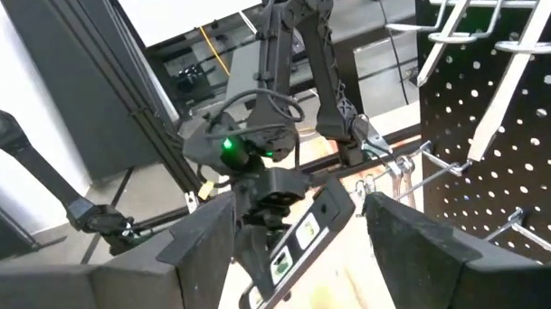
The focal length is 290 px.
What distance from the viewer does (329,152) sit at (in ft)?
2.446

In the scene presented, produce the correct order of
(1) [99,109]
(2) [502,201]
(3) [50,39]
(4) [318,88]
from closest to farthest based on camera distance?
(2) [502,201] < (4) [318,88] < (3) [50,39] < (1) [99,109]

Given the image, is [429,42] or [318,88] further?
[318,88]

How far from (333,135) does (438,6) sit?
39.5 cm

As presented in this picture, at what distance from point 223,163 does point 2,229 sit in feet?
10.031

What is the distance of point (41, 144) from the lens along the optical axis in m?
2.587

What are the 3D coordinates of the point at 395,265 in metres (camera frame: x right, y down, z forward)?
(0.034, 0.032, 0.084)

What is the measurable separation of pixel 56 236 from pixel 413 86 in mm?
3334

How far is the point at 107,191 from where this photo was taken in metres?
2.892

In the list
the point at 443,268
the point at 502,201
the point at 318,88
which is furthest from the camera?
the point at 318,88

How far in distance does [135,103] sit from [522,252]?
0.608m

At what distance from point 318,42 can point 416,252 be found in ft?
1.599

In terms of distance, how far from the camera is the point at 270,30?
1.389ft

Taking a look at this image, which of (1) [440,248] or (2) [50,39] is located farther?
(2) [50,39]

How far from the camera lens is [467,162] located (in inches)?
11.37

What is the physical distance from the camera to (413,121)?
723mm

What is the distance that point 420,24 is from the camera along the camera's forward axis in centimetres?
24.1

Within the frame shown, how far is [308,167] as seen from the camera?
0.715m

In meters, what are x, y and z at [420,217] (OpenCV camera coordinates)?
(0.040, 0.018, 0.082)

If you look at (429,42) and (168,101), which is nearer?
(429,42)

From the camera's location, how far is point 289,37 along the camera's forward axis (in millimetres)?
436

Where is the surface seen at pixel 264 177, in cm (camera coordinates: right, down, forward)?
(-1.3, 2.7, 34.8)

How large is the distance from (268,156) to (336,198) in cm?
16.6
